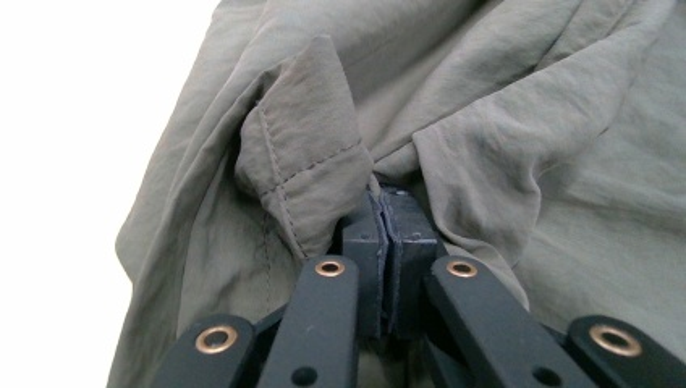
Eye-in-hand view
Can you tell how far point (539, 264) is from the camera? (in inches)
4.9 in
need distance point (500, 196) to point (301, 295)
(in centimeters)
8.1 cm
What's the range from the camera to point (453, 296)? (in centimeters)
6.6 cm
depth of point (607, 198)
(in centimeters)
14.1 cm
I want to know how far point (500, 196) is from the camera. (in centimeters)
11.7 cm
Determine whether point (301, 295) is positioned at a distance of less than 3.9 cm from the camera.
no
